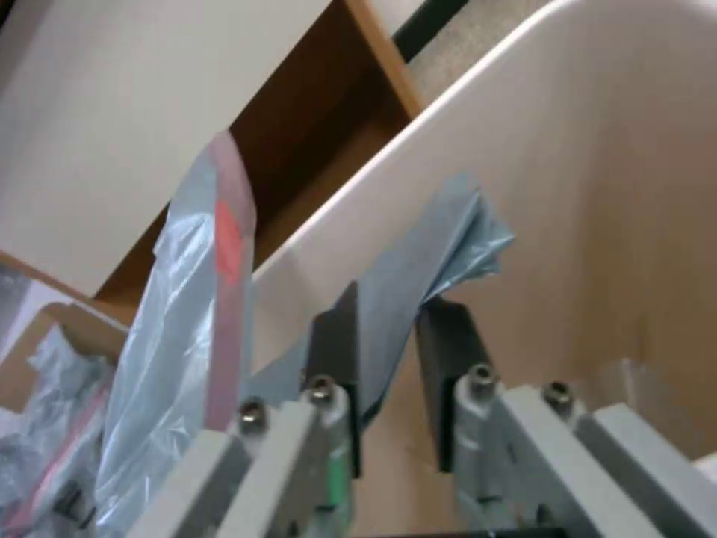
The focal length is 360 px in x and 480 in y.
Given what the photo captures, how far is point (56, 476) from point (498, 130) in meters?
1.00

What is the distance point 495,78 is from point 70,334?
3.367ft

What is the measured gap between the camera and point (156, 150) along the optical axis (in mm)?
348

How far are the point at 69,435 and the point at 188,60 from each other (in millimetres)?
834

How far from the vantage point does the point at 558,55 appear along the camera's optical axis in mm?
203

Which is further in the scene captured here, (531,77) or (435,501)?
(435,501)

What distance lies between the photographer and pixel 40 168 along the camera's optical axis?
0.33 metres

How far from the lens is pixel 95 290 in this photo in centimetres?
41.8

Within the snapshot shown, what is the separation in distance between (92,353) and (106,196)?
0.70 m

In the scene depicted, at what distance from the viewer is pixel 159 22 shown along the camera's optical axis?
292mm

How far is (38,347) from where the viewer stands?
32.62 inches

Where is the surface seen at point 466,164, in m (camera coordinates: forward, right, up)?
(0.231, 0.070, 0.050)

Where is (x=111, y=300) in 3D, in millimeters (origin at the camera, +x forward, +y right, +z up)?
(441, -300, -28)

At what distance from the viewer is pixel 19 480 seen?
808 mm

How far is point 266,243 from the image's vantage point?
2.148ft

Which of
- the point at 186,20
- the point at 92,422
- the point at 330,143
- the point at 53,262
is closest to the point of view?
the point at 186,20

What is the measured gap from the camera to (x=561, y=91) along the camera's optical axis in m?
0.21

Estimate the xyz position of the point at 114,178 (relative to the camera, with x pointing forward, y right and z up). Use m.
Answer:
(0.353, -0.237, 0.066)

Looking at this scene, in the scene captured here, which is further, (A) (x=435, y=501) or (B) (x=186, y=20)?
(A) (x=435, y=501)

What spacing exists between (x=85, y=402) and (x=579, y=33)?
1050 mm

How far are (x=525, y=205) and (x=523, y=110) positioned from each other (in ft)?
0.18

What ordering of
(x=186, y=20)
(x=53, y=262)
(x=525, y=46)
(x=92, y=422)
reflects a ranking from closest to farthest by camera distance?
(x=525, y=46) < (x=186, y=20) < (x=53, y=262) < (x=92, y=422)

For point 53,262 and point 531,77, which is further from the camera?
point 53,262
